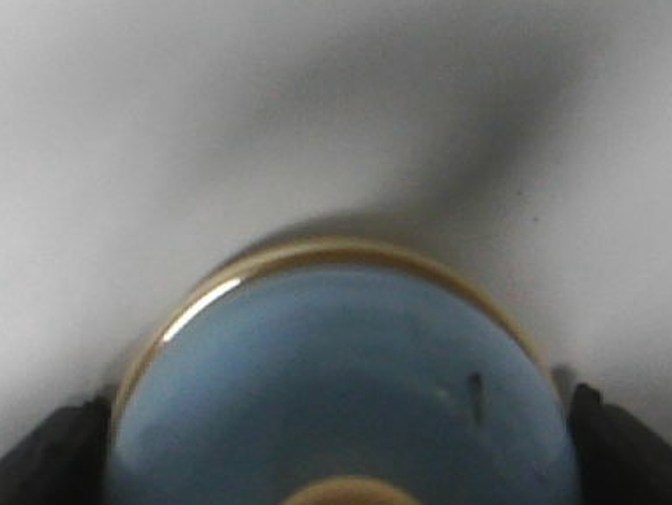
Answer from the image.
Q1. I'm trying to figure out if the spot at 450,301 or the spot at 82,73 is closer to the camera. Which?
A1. spot at 450,301

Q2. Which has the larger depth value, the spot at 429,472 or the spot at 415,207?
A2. spot at 415,207

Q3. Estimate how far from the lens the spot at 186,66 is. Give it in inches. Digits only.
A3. 4.9

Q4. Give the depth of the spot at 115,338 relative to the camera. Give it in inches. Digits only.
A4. 4.9

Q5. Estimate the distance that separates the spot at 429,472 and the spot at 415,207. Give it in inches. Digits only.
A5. 1.8

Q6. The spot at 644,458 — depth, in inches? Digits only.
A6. 3.8

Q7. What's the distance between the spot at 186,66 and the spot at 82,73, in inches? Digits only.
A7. 0.6

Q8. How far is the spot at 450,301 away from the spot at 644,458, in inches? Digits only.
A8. 1.1

